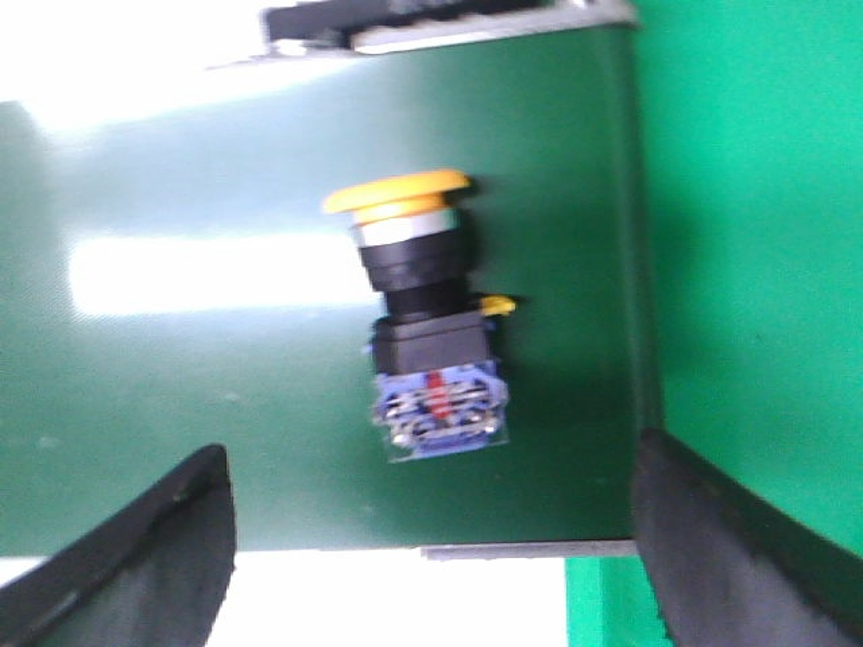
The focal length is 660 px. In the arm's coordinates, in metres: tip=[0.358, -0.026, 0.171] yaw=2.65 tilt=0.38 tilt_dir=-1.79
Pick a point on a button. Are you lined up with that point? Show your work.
Button: pixel (421, 317)
Where the gripper would land: (467, 427)
Offset right in the picture ~ -0.011 m
Offset up in the picture ~ 0.031 m
Picture right, in the arm's axes = (cos(yaw), sin(yaw)) = (cos(2.65), sin(2.65)) = (-0.882, 0.472)
Picture up, in the arm's axes = (-sin(yaw), cos(yaw)) = (-0.472, -0.882)
Move = offset right * picture right + offset up * picture up = -0.011 * (-0.882, 0.472) + 0.031 * (-0.472, -0.882) = (-0.005, -0.033) m
Goal = tip + move = (0.358, -0.026) + (-0.005, -0.033) = (0.353, -0.059) m
Length of the move = sqrt((-0.005)**2 + (-0.033)**2) = 0.033 m
Lined up (within 0.02 m)? 0.033 >= 0.02, so no
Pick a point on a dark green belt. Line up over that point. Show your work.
Dark green belt: pixel (204, 378)
Where the gripper would land: (467, 427)
Offset right in the picture ~ -0.082 m
Offset up in the picture ~ 0.013 m
Picture right, in the arm's axes = (cos(yaw), sin(yaw)) = (cos(2.65), sin(2.65)) = (-0.882, 0.472)
Picture up, in the arm's axes = (-sin(yaw), cos(yaw)) = (-0.472, -0.882)
Move = offset right * picture right + offset up * picture up = -0.082 * (-0.882, 0.472) + 0.013 * (-0.472, -0.882) = (0.066, -0.050) m
Goal = tip + move = (0.358, -0.026) + (0.066, -0.050) = (0.424, -0.076) m
Length of the move = sqrt(0.066**2 + (-0.050)**2) = 0.083 m
Lined up before moving (within 0.02 m)? 0.083 >= 0.02, so no
